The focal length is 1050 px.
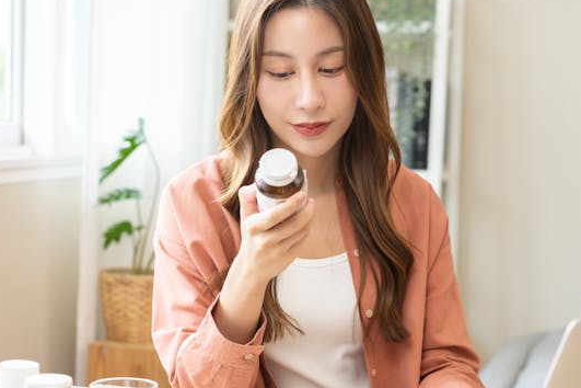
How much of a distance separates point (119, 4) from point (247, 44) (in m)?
1.32

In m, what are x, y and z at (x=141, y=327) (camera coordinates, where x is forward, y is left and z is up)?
(2.63, 0.37, -0.33)

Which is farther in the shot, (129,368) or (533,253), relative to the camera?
(533,253)

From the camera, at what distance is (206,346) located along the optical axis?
1390mm

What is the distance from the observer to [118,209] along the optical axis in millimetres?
2801

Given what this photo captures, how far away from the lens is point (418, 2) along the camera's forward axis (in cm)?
314

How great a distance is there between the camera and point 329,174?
1728 millimetres

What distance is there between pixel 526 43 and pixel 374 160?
5.77 feet

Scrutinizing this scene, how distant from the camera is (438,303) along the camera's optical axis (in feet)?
5.47

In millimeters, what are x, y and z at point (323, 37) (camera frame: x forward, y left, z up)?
(1526, -48, 226)

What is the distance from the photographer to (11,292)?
7.57 ft

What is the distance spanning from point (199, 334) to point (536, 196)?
2.11m

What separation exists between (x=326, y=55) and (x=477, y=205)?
1918 mm

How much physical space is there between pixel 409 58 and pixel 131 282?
113 centimetres

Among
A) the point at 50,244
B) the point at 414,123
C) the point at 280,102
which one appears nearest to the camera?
the point at 280,102

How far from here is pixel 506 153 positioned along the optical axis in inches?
131

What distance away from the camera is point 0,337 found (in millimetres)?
2271

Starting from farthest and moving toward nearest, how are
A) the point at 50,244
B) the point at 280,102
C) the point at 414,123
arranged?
the point at 414,123
the point at 50,244
the point at 280,102

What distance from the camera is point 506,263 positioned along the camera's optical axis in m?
3.34

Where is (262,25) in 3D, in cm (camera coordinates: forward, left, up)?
(153, 4, 24)

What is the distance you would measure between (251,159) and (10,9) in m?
1.19

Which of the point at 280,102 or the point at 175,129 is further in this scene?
the point at 175,129
